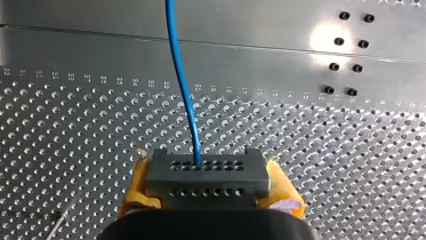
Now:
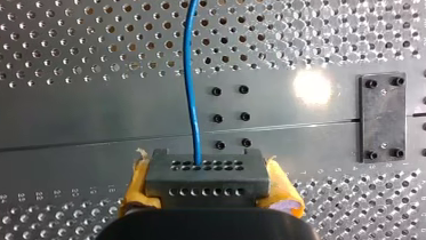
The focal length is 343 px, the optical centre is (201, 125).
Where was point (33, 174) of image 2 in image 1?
[166, 63]
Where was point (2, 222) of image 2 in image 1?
[131, 101]
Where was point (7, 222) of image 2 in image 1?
[134, 102]
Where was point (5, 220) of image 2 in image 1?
[133, 99]
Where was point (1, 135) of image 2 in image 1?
[145, 23]
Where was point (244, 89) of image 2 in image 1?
[371, 18]
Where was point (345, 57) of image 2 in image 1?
out of view
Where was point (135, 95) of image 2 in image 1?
[271, 6]
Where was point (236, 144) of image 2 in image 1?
[348, 68]
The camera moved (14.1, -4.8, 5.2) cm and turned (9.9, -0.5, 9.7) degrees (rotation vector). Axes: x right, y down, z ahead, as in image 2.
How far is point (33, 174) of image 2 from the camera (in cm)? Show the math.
Match in image 1: (166, 63)
Lens distortion: small
With the camera's turn undone = (166, 63) rotated by (-9.9, 0.5, -9.7) degrees = (165, 129)
Parallax in x = 165 − 33 = 132 px
Pixels from centre = 165 − 201 = -36 px
Depth = (focal length × move right − pixels from centre × move ahead) ÷ parallax = (343 × 14.1 − (-36) × 5.2) ÷ 132 = (4836.3 − (-187.2)) ÷ 132 = 5023.5 ÷ 132 = 38.1 cm
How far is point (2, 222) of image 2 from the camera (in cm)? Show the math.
Match in image 1: (131, 101)
Lens distortion: small
With the camera's turn undone = (131, 101) rotated by (-9.9, 0.5, -9.7) degrees = (136, 172)
Parallax in x = 136 − 2 = 134 px
Pixels from centre = 136 − 201 = -65 px
Depth = (focal length × move right − pixels from centre × move ahead) ÷ parallax = (343 × 14.1 − (-65) × 5.2) ÷ 134 = (4836.3 − (-338)) ÷ 134 = 5174.3 ÷ 134 = 38.6 cm
